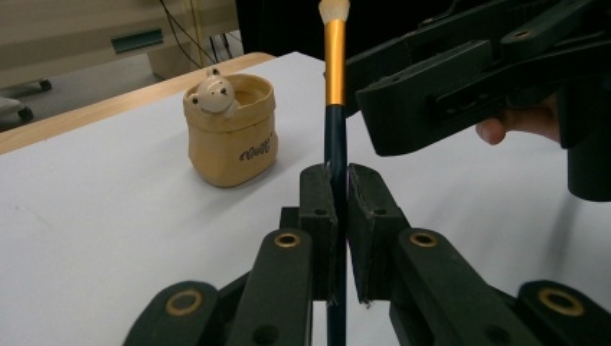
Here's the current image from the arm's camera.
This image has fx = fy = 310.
- The cup at (232, 133) from the spot at pixel (546, 65), distance, in cm? Leave out the unit.
= 21.0
- I want to know how far the cup at (232, 133) is from the camera. Answer in cm. Leave out the unit.
= 25.4
- What's the camera depth reading for the spot at pixel (323, 78), in cm? Leave out the unit.
= 48.3
- How far into the scene is the brush at (335, 87), counting from the camera, in cm? Leave out the unit.
= 10.1
- From this vantage point, how far off is the spot at pixel (160, 56), in cm? Leave out the unit.
= 175.4
- How far is it from the brush at (335, 87) over to the spot at pixel (160, 56), in cm? Leave out the unit.
= 195.2
